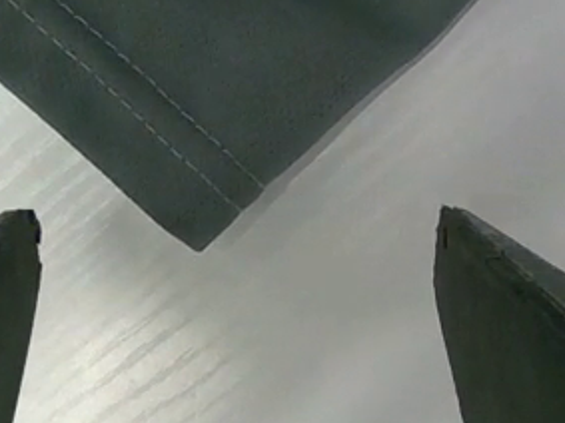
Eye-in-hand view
Operator: Guess how far the spot at pixel x=290, y=274 is from the lens. (in centimetres) Number only.
Robot: 17.7
Operator: Depth check: which is nearer the camera, the spot at pixel x=540, y=406 or the spot at pixel x=86, y=96?
Robot: spot at pixel x=540, y=406
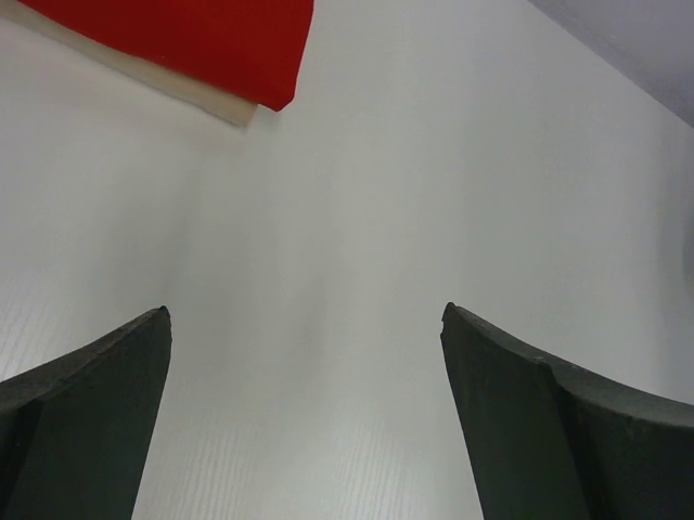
Operator: Guess how far the spot at pixel x=556, y=247 is from the lens. (in centimetres) Number only.
Robot: 47.4
Operator: Depth check: which is nearer the camera, the spot at pixel x=320, y=259 or the spot at pixel x=518, y=41?
Robot: spot at pixel x=320, y=259
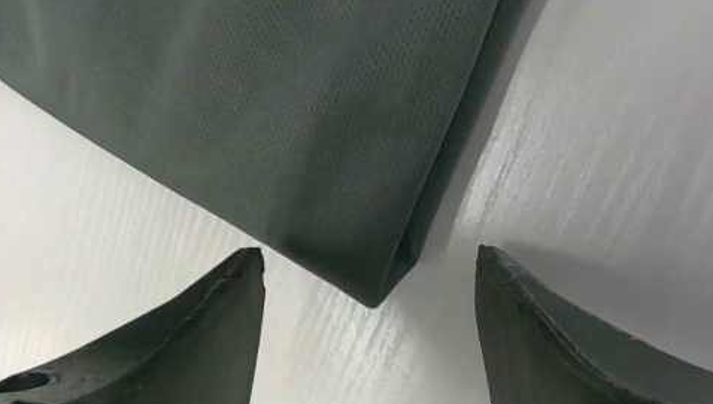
Operator: Guess how far the spot at pixel x=127, y=5 is from the lens. (in centimetres) Number only.
Robot: 18.5
Operator: Depth check: which is nearer the camera, the spot at pixel x=449, y=6 or the spot at pixel x=35, y=371?
Robot: spot at pixel x=35, y=371
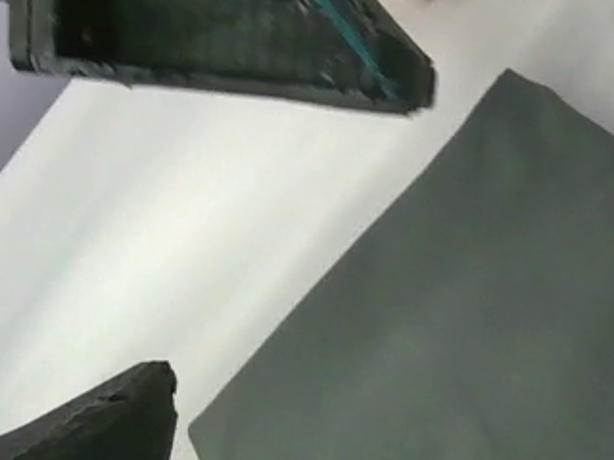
Operator: Guess how far the spot at pixel x=213, y=242 is from the lens. (in centimetres) Number only.
Robot: 45.7
Operator: Depth check: which is nearer the camera, the spot at pixel x=236, y=307 or the spot at pixel x=442, y=359?
Robot: spot at pixel x=442, y=359
